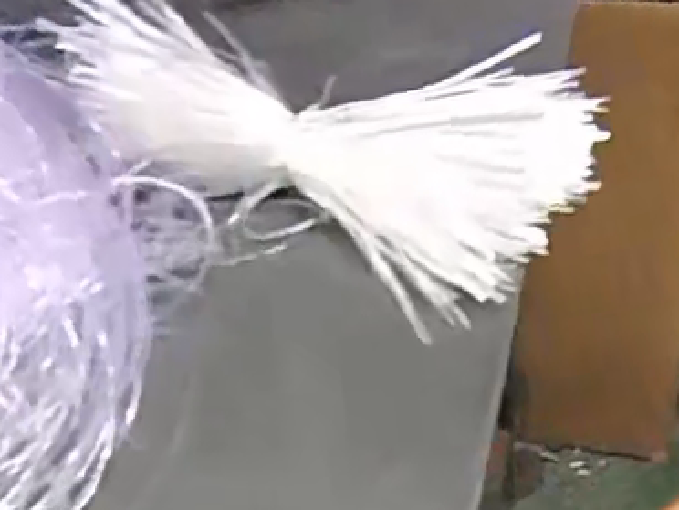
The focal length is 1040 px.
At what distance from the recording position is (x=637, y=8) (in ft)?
3.709

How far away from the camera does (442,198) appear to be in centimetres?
70.3

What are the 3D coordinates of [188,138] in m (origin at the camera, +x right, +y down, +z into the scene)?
(-0.114, -0.088, 0.799)

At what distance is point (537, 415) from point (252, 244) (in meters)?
0.846

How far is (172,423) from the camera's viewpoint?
0.648 m

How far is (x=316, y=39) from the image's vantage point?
1139mm

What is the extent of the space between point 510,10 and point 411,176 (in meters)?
0.587

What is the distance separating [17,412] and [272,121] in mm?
304

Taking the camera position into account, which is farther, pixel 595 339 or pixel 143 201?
pixel 595 339

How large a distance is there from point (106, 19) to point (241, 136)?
0.464 feet

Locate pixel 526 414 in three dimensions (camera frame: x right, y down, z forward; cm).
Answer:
(27.2, 23.1, 149.8)

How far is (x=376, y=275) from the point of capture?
0.738 metres

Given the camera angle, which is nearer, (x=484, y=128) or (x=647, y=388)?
(x=484, y=128)

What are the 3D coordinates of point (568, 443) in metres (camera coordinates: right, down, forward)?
(0.343, 0.281, 1.535)

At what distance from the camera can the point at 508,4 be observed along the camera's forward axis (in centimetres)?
122.5

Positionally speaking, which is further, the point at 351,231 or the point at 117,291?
the point at 351,231

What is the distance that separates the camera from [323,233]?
0.773 m

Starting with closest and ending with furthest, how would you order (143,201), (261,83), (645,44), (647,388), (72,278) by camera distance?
(72,278) < (143,201) < (261,83) < (645,44) < (647,388)

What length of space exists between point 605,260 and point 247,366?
0.788 meters

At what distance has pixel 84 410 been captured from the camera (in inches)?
25.04

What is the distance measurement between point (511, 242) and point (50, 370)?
1.019 ft

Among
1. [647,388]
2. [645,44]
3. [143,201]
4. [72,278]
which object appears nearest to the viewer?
[72,278]

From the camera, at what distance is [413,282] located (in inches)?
28.08
